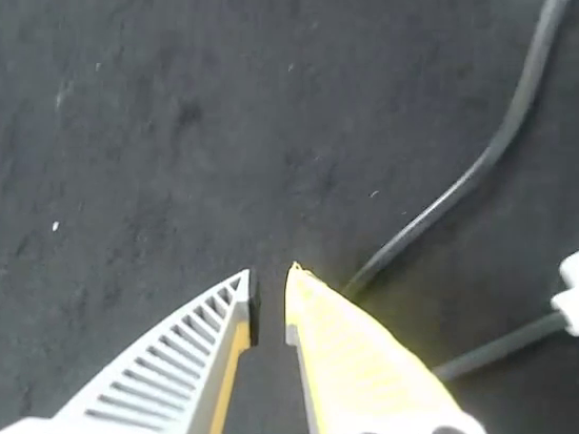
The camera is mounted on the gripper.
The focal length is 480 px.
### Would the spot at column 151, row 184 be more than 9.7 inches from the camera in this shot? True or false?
False.

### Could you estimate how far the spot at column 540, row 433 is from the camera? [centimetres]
14.0

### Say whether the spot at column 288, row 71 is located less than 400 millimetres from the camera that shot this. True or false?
True.

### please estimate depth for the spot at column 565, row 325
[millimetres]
144

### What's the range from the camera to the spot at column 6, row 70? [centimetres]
19.6

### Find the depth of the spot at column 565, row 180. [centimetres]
15.2

